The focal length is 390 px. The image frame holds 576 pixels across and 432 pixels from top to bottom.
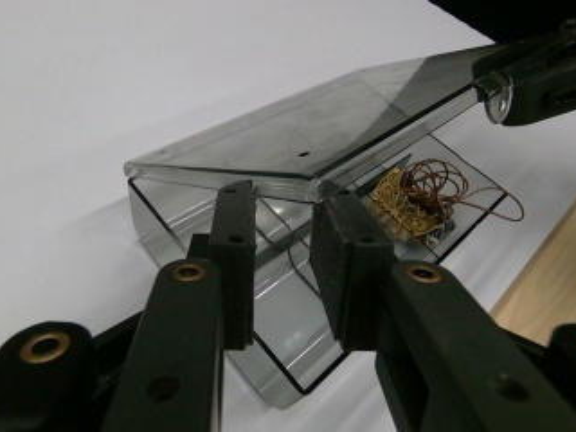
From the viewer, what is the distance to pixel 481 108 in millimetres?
389

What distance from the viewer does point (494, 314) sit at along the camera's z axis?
10.06 inches

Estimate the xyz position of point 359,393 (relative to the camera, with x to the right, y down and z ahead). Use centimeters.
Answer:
(3.4, 8.7, 19.4)

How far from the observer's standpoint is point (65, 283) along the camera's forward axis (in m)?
0.187

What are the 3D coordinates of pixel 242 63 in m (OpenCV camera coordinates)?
(-0.041, -0.133, 0.339)

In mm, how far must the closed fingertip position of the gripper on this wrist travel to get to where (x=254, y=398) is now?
108

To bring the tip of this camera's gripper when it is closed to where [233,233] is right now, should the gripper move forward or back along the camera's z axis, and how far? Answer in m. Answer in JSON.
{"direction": "back", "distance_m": 0.029}

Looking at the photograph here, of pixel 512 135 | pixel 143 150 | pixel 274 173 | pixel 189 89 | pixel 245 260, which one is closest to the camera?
pixel 245 260

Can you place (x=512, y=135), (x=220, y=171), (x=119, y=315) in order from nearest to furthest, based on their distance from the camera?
(x=220, y=171)
(x=119, y=315)
(x=512, y=135)

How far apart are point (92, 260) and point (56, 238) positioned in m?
0.024

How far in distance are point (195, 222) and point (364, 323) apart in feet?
0.524

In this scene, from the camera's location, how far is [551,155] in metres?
0.366

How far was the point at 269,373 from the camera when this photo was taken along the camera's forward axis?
155mm

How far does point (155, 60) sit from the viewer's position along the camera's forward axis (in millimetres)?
313

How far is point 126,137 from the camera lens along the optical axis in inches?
10.04

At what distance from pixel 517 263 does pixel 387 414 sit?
149 millimetres

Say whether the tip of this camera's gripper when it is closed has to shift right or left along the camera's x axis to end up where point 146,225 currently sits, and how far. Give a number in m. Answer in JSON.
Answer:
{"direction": "left", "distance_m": 0.070}

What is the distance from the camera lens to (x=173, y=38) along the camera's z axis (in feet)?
1.109

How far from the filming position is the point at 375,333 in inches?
3.36

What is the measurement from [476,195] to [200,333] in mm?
239

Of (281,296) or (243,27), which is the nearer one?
(281,296)

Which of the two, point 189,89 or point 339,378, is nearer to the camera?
point 339,378

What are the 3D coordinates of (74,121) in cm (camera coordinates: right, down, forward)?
(-14.4, -6.4, 25.2)

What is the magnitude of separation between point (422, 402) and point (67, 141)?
25.2 centimetres

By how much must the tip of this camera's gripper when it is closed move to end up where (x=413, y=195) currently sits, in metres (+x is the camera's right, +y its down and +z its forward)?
(0.077, -0.015, 0.142)

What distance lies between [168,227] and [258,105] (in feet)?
0.565

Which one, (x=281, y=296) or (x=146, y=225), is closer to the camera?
(x=146, y=225)
